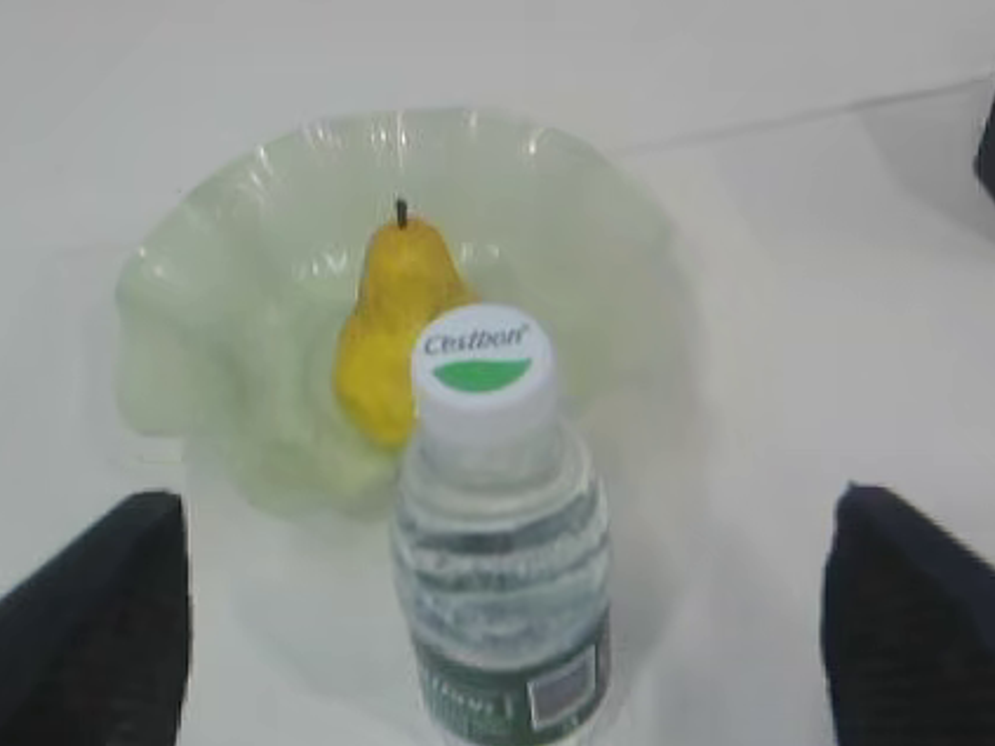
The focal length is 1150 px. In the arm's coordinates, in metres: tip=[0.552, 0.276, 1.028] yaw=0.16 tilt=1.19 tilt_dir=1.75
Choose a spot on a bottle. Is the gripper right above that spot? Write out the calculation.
Bottle: at (499, 565)
Spot straight below the gripper: below the image
Error right in the image ≈ -0.005 m
Error up in the image ≈ 0.088 m
Image right, in the arm's axes = (cos(yaw), sin(yaw)) = (cos(0.16), sin(0.16)) = (0.987, 0.159)
Image up, in the arm's axes = (-sin(yaw), cos(yaw)) = (-0.159, 0.987)
Move = error right × image right + error up × image up = -0.005 × (0.987, 0.159) + 0.088 × (-0.159, 0.987) = (-0.019, 0.086) m
Goal = tip + move = (0.552, 0.276) + (-0.019, 0.086) = (0.533, 0.362) m
Length of the move = √((-0.019)² + 0.086²) = 0.088 m
Lined up (within 0.02 m)? 0.088 ≥ 0.02, so no
